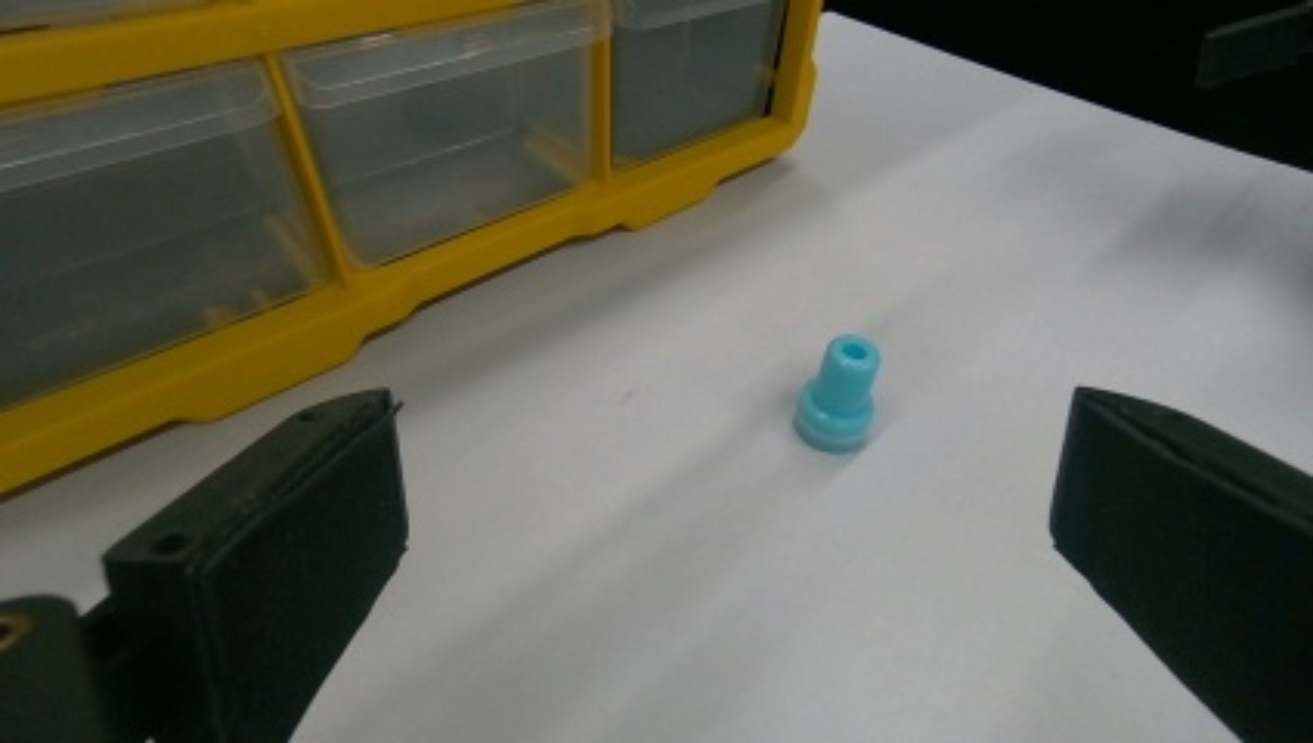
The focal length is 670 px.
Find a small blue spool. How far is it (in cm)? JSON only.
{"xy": [837, 407], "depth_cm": 22.4}
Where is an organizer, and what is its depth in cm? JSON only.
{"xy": [695, 44], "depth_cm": 30.2}
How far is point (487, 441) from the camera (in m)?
0.229
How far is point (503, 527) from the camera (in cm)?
20.6
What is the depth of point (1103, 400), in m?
0.081
